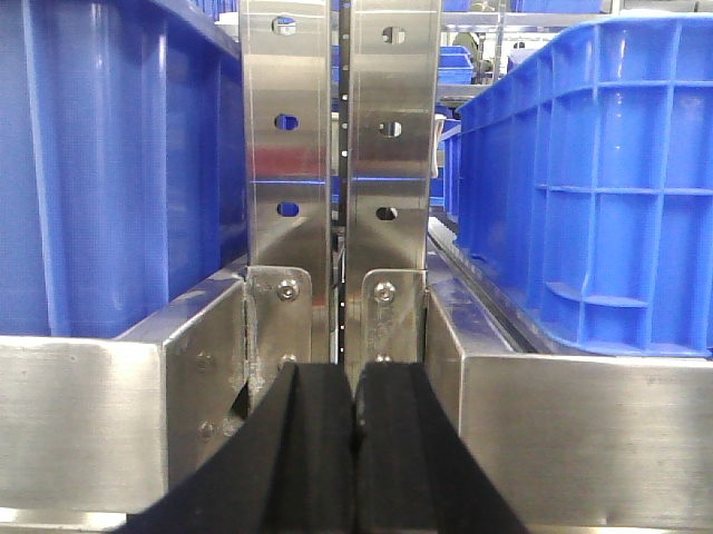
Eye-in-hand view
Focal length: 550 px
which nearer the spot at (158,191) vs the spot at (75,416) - the spot at (75,416)
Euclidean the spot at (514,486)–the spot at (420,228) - 5.0 inches
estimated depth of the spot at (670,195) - 9.9 inches
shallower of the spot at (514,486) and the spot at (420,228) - the spot at (514,486)
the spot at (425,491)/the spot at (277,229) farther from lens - the spot at (277,229)
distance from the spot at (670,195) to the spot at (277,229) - 7.7 inches
